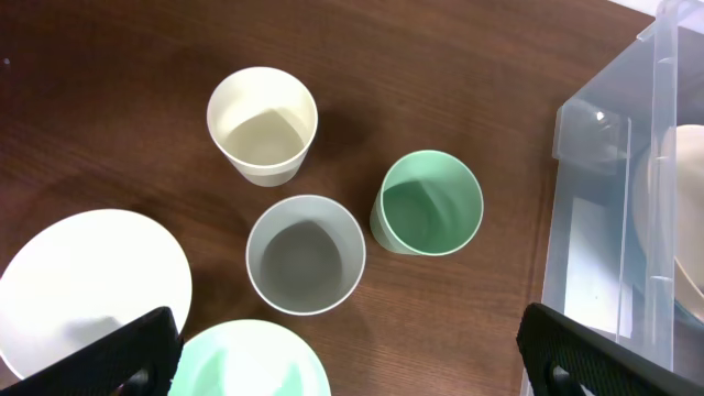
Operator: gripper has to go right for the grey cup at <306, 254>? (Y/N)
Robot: N.
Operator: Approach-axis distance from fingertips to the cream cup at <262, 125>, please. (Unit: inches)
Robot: The cream cup at <262, 125>: 9.7 inches.
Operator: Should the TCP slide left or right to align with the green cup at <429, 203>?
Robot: That's right.
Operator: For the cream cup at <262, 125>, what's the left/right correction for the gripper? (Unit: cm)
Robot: Around 8.1 centimetres to the left.
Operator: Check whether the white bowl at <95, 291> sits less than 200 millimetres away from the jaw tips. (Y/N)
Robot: N.
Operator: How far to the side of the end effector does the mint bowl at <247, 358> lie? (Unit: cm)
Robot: Roughly 8.3 centimetres to the left for the mint bowl at <247, 358>.
